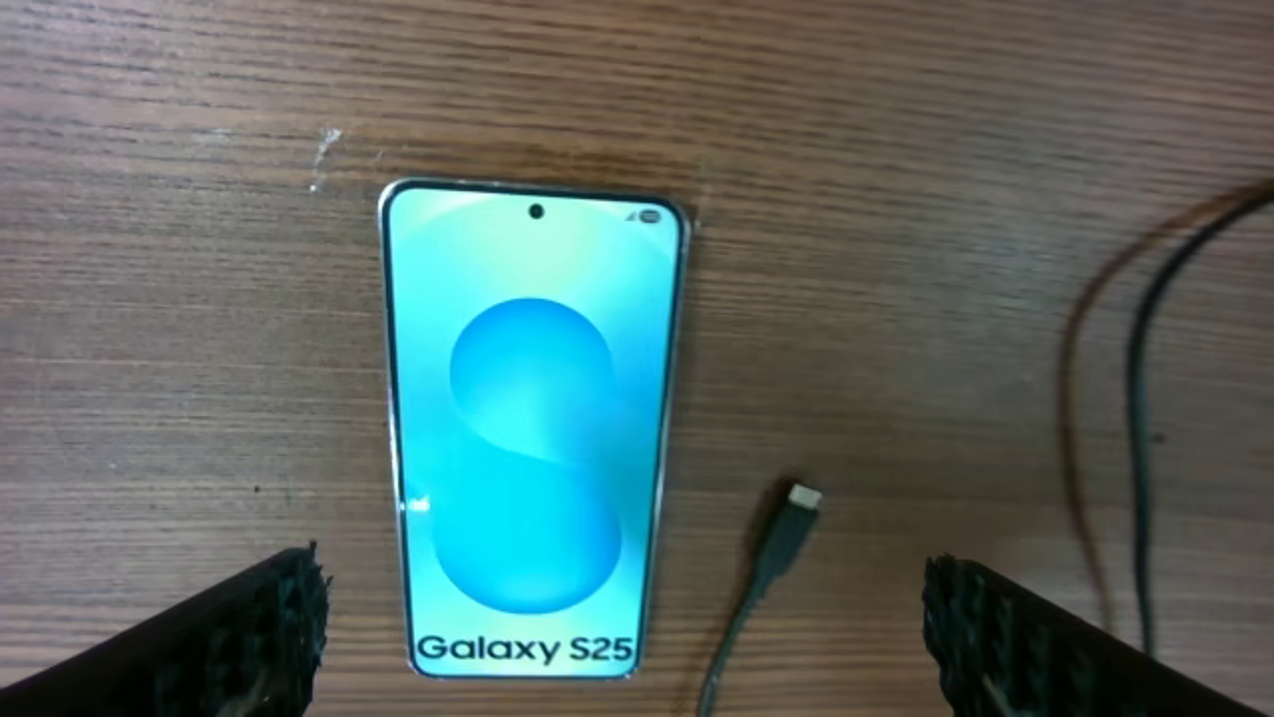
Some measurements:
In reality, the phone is 7cm wide.
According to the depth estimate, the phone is 15cm from the camera.
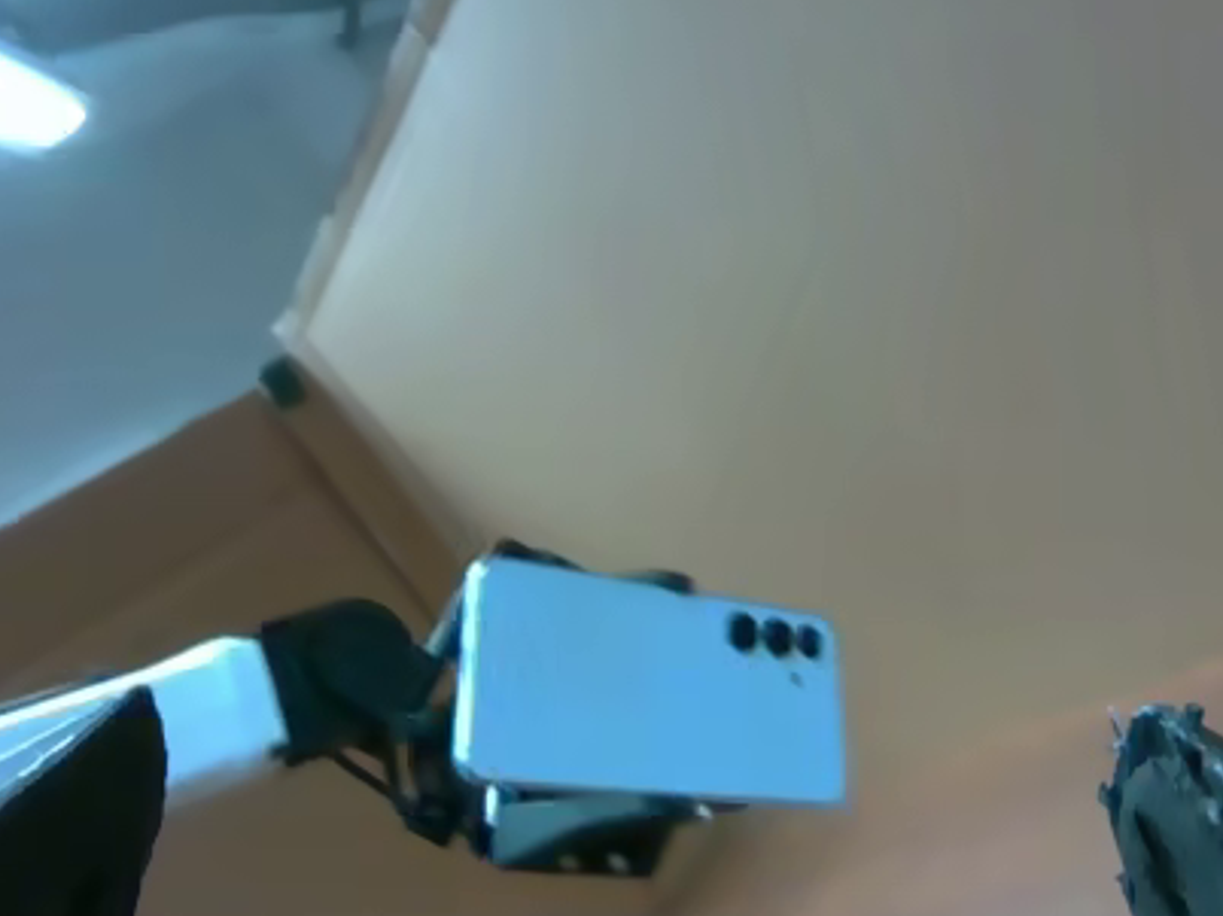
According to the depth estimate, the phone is 33cm from the camera.
